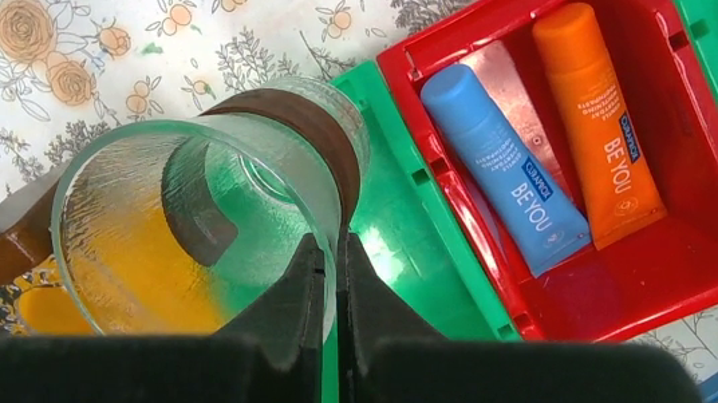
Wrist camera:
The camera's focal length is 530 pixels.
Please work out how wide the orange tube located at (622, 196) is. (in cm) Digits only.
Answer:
3.0
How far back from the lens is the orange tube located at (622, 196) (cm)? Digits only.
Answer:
29.4
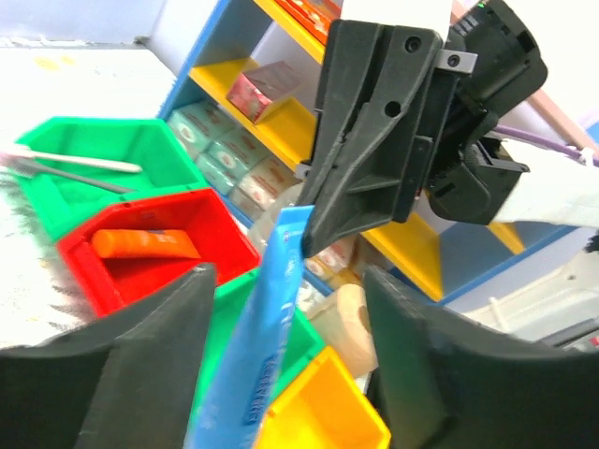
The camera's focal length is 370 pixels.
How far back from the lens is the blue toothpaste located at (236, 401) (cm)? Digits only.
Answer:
14.0
